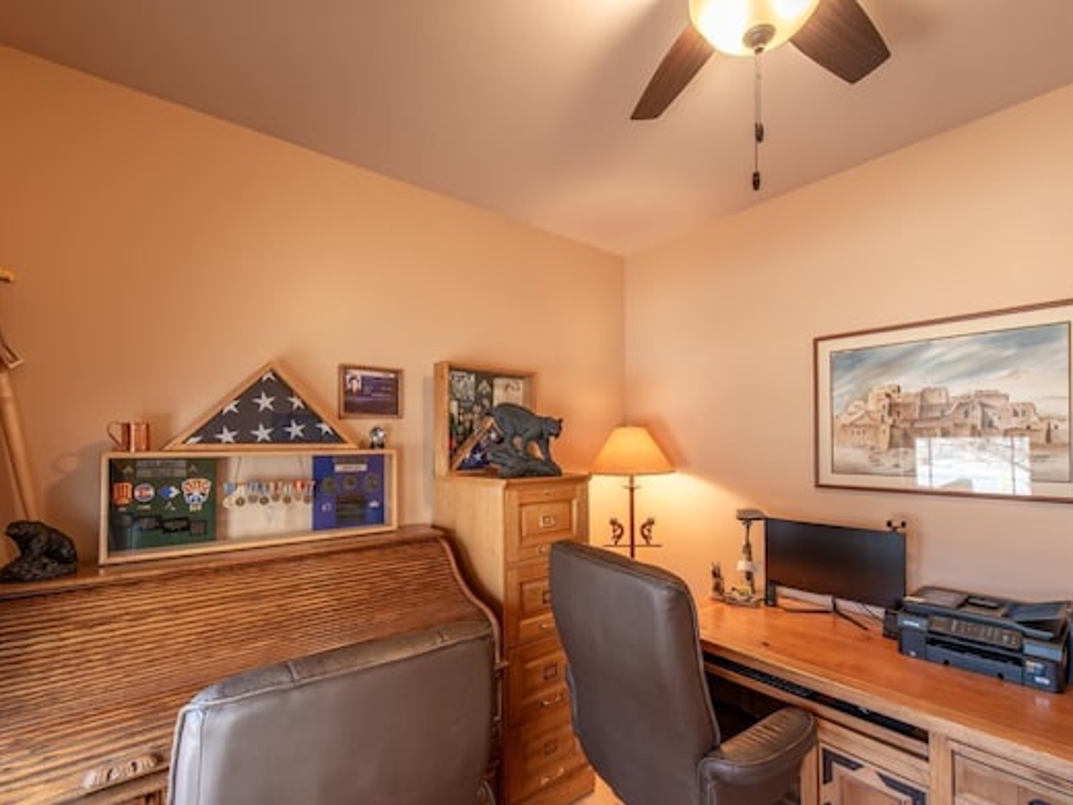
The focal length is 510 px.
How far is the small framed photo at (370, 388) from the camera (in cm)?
221.9
